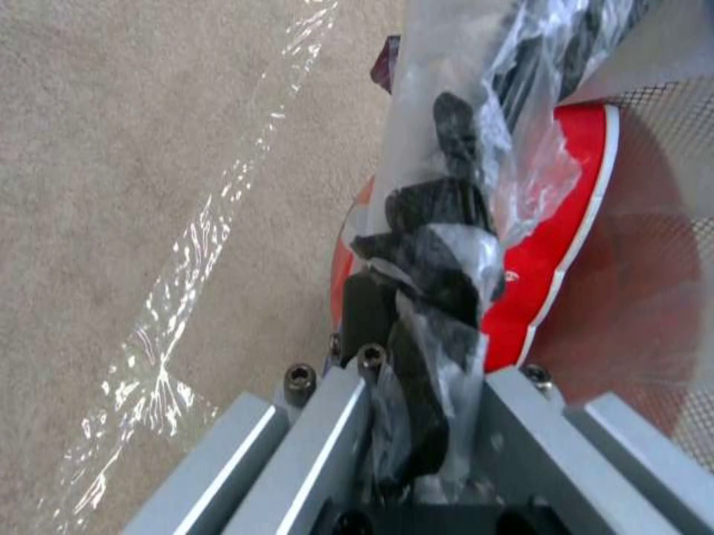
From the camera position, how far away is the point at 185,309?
366 millimetres

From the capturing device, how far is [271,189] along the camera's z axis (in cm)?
40.7

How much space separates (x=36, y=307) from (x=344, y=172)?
326 millimetres

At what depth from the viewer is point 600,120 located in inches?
6.70

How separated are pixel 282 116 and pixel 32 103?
0.243 meters

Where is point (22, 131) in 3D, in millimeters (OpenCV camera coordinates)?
(-322, -97, 347)

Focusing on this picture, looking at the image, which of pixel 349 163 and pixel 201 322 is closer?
pixel 201 322

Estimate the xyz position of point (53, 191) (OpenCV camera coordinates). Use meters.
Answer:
(-0.291, -0.053, 0.346)

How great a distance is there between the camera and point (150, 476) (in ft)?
1.140

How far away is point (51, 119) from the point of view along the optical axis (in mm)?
354

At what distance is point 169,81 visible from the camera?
0.388 metres

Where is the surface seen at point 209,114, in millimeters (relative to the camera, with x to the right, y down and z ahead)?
(-160, -124, 397)

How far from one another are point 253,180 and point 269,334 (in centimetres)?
13.0

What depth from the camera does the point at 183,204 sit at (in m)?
0.377

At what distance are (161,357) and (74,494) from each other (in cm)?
11.7

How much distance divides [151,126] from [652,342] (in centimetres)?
43.9

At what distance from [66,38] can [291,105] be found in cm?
23.2

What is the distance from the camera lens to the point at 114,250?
354 mm

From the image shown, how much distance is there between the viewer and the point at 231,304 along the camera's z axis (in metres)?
0.380

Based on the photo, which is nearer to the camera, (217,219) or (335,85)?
(217,219)
